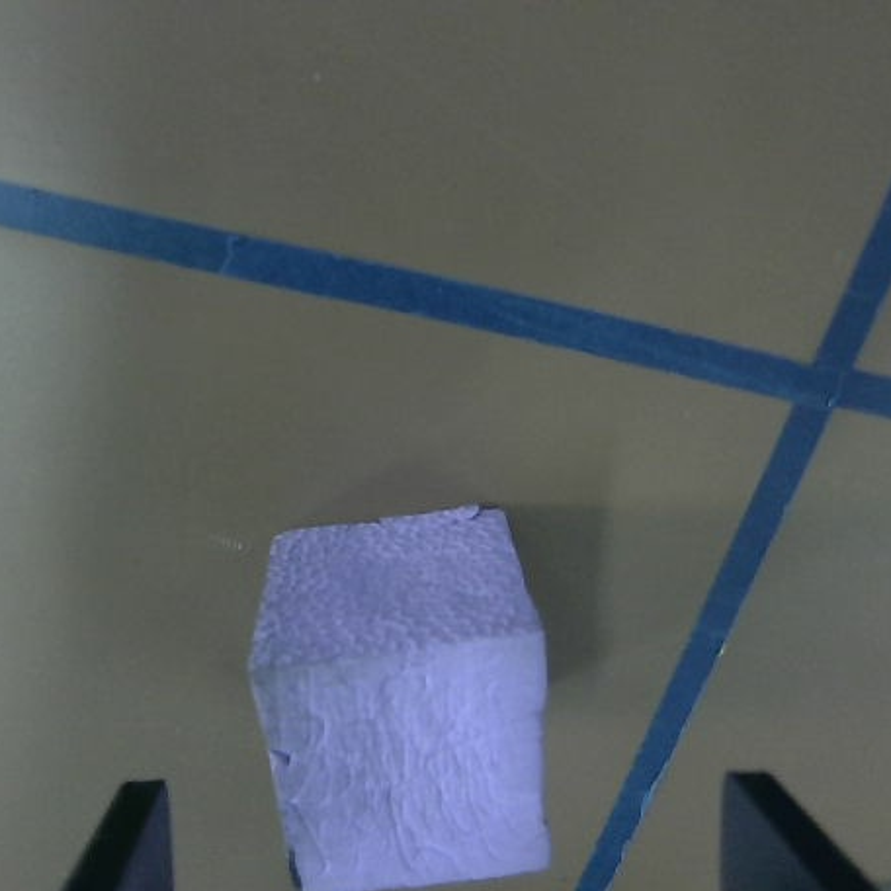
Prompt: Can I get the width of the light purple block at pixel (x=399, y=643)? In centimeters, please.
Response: 5.5

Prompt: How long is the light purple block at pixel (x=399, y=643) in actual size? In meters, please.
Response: 0.079

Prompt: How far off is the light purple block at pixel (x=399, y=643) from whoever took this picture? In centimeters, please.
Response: 17.3

